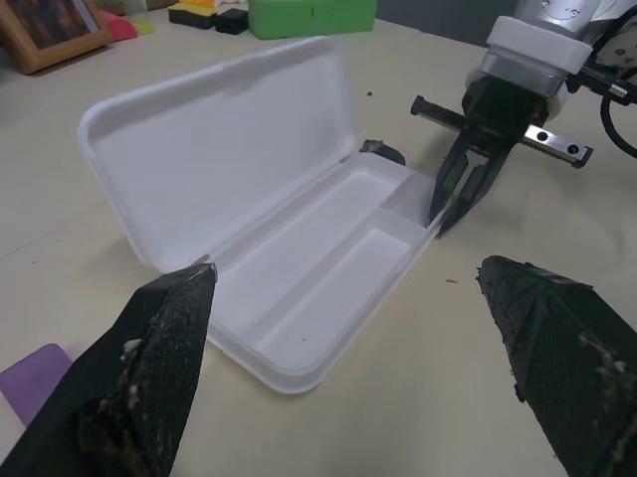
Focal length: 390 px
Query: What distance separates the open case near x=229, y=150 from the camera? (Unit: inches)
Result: Approximately 9 inches.
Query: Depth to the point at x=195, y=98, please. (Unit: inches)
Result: Approximately 8 inches.
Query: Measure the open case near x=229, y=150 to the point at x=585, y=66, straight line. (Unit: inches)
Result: Approximately 9 inches.
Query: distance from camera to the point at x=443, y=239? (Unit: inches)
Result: Approximately 11 inches.
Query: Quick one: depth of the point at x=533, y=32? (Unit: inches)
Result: Approximately 9 inches.
